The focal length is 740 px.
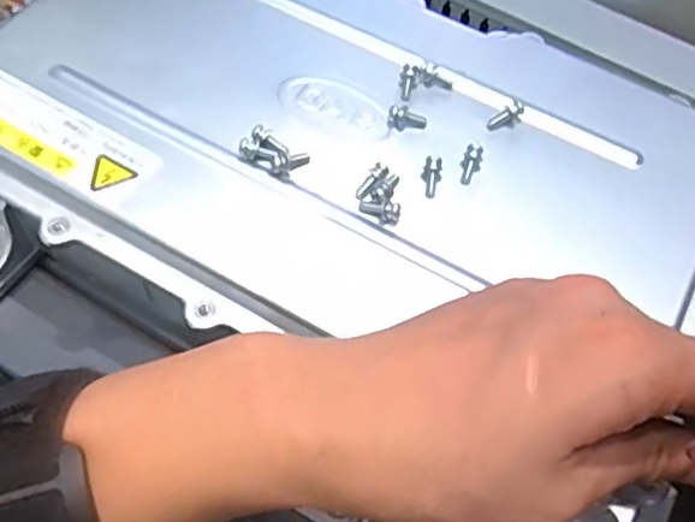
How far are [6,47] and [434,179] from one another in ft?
0.641

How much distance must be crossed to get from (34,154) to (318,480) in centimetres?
18.9

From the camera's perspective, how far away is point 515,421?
17.9 centimetres

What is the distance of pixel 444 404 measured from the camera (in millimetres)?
182

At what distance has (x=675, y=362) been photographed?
0.179 m

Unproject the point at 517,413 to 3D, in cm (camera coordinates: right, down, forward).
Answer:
(4.1, 3.7, 17.9)

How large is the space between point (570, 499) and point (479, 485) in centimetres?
2.7

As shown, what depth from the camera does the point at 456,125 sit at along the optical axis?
0.317 m

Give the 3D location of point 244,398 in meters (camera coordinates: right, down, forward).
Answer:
(-0.027, 0.036, 0.193)

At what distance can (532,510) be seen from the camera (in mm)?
190

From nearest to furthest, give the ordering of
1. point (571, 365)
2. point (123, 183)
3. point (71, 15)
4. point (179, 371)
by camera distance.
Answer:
1. point (571, 365)
2. point (179, 371)
3. point (123, 183)
4. point (71, 15)

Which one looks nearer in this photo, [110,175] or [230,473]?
[230,473]

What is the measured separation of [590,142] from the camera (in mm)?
318

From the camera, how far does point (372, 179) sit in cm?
29.4

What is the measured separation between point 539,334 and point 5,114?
0.238 meters

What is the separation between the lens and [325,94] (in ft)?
1.050

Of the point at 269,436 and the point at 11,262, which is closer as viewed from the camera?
the point at 269,436

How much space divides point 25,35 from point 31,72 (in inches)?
0.91

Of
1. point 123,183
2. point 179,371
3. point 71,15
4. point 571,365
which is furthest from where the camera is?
point 71,15

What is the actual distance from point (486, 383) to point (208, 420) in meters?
0.071

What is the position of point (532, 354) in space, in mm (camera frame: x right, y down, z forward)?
(45, 23, 182)

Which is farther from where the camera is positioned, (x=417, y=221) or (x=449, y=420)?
(x=417, y=221)

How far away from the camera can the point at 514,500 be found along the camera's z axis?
0.616 feet
